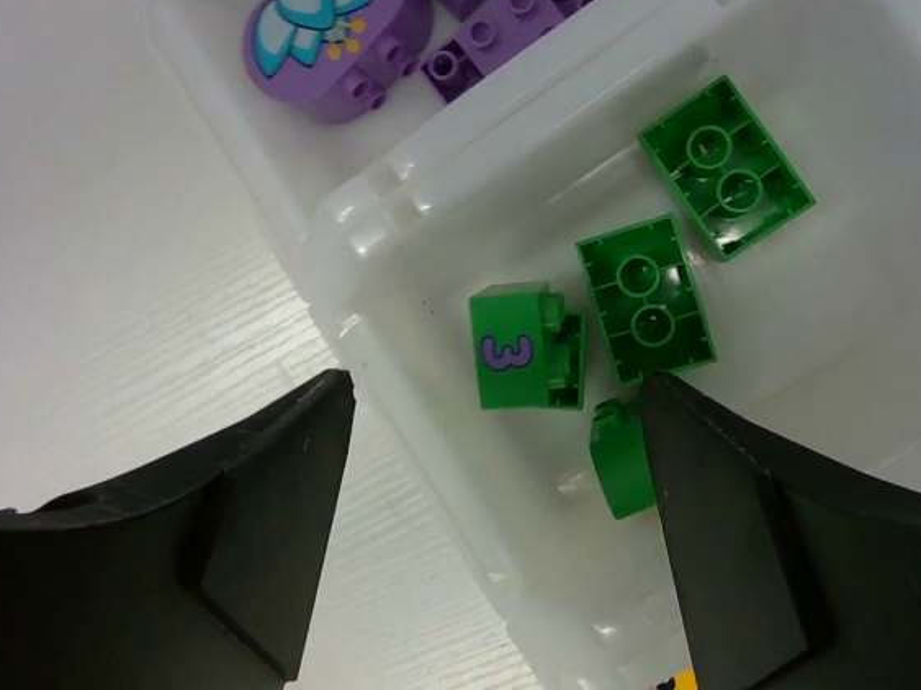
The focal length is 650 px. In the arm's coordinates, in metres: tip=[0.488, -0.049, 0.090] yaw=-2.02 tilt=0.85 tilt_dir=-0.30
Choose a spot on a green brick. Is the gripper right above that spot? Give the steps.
Green brick: at (529, 342)
Going straight down, the gripper lands at: (521, 361)
Offset right in the image ≈ 0.003 m
Offset up in the image ≈ 0.006 m
Image right, in the arm's axes = (cos(yaw), sin(yaw)) = (cos(-2.02), sin(-2.02)) = (-0.434, -0.901)
Image up, in the arm's axes = (-sin(yaw), cos(yaw)) = (0.901, -0.434)
Move = offset right · image right + offset up · image up = 0.003 · (-0.434, -0.901) + 0.006 · (0.901, -0.434) = (0.004, -0.005) m
Goal = tip + move = (0.488, -0.049) + (0.004, -0.005) = (0.492, -0.054) m
Distance to move = √(0.004² + (-0.005)²) = 0.006 m
Lined up (within 0.02 m)? 0.006 < 0.02, so yes
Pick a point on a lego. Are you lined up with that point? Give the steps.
Lego: at (712, 151)
Going straight down, the gripper lands at: (521, 361)
Offset right in the image ≈ 0.058 m
Offset up in the image ≈ 0.064 m
Image right, in the arm's axes = (cos(yaw), sin(yaw)) = (cos(-2.02), sin(-2.02)) = (-0.434, -0.901)
Image up, in the arm's axes = (-sin(yaw), cos(yaw)) = (0.901, -0.434)
Move = offset right · image right + offset up · image up = 0.058 · (-0.434, -0.901) + 0.064 · (0.901, -0.434) = (0.032, -0.080) m
Goal = tip + move = (0.488, -0.049) + (0.032, -0.080) = (0.520, -0.129) m
Distance to move = √(0.032² + (-0.080)²) = 0.086 m
Lined up (within 0.02 m)? 0.086 ≥ 0.02, so no
